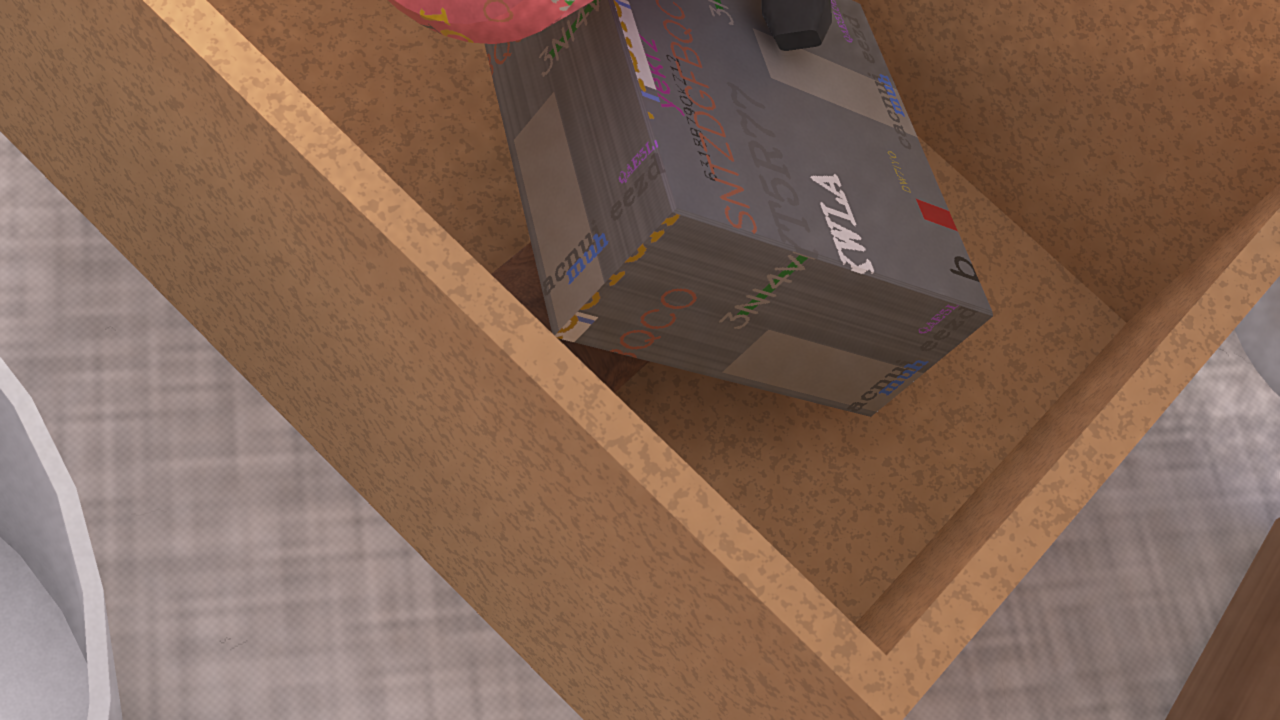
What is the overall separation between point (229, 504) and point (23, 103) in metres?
0.106

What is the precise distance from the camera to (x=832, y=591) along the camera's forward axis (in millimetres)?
402

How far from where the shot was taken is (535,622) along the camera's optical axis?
1.175 ft

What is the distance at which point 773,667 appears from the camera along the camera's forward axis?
28.4cm

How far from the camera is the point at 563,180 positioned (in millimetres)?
353

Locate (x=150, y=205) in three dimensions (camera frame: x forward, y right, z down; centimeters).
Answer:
(36.3, -10.9, -3.5)

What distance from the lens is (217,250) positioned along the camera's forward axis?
35.0cm

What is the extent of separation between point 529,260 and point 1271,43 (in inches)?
6.93

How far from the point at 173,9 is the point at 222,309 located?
9.6 cm

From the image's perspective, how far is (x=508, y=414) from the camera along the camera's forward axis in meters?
0.296

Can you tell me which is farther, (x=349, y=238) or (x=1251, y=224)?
(x=1251, y=224)

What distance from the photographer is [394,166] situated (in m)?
0.426

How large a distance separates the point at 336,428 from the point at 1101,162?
0.209m

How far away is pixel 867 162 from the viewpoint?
38.1 centimetres

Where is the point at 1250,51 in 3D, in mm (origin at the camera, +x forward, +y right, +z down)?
(372, 140, -71)

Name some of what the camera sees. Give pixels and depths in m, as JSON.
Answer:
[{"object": "box", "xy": [734, 199], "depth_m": 0.335}]

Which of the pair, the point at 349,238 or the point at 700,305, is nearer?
the point at 349,238
